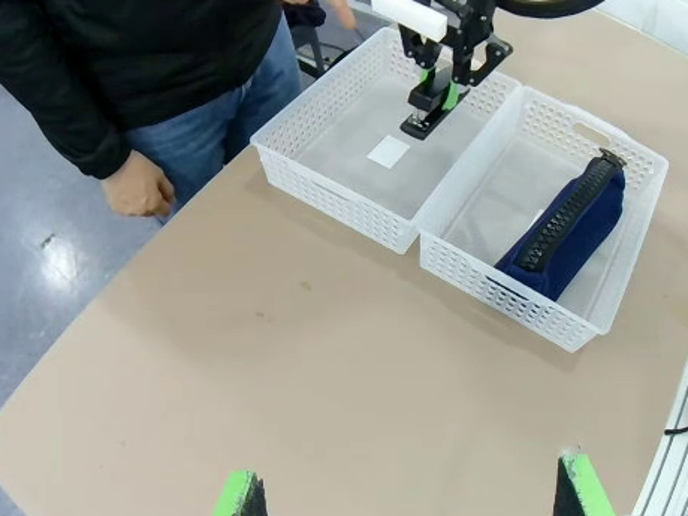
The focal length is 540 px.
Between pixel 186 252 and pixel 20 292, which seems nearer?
pixel 186 252

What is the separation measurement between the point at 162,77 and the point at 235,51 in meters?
0.115

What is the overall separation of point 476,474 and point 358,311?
20.3 cm

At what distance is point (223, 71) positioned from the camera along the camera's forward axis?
2.371ft

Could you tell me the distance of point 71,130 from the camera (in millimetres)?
609

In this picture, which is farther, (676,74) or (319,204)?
(676,74)

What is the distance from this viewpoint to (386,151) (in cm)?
67.3

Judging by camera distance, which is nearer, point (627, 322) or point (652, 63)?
point (627, 322)

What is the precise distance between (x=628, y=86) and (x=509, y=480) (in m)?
0.672

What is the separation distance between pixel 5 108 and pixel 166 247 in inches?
84.82

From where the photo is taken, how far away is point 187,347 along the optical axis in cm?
53.2

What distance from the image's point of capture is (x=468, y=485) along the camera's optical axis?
1.490 ft

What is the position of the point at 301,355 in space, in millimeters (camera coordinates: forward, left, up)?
(528, 43, -96)

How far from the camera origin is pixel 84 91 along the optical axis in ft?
1.974

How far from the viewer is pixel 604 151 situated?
0.593 metres

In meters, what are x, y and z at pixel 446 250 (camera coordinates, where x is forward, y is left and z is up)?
(0.519, -0.099, 0.008)

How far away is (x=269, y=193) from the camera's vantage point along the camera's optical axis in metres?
0.641

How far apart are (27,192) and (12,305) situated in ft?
1.627

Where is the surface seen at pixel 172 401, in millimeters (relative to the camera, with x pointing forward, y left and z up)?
(500, 169, -138)

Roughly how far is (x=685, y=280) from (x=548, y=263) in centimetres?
23.9

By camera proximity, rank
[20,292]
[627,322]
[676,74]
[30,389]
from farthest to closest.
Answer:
[20,292]
[676,74]
[627,322]
[30,389]

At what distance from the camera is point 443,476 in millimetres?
460

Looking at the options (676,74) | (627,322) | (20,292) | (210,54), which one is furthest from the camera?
(20,292)
